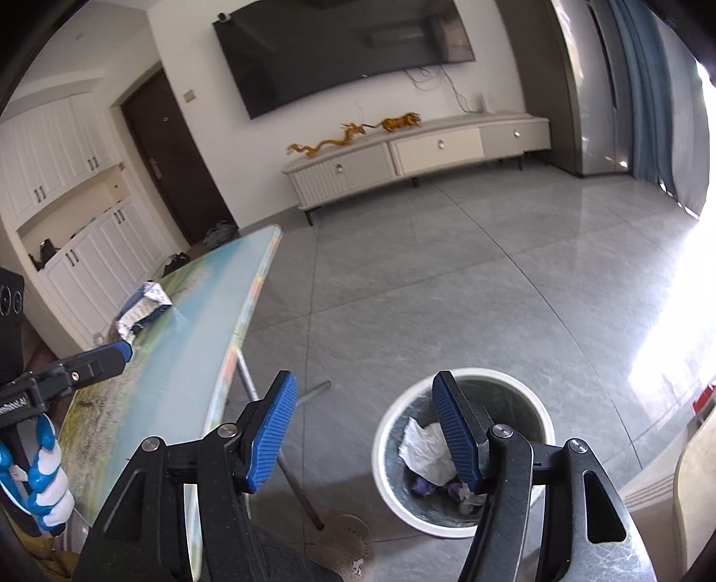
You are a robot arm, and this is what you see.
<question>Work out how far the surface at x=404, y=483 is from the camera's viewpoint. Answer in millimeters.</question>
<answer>Around 357 mm.</answer>
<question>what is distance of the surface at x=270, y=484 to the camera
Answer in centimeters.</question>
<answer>About 57.0 cm from the camera.</answer>
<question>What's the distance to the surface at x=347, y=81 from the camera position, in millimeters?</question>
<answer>Roughly 1300 mm.</answer>
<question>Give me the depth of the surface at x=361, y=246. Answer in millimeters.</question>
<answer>About 1302 mm from the camera.</answer>
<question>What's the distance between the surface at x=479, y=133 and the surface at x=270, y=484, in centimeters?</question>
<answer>I'd say 195.8 cm.</answer>
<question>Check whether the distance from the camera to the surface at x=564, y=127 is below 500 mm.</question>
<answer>No</answer>
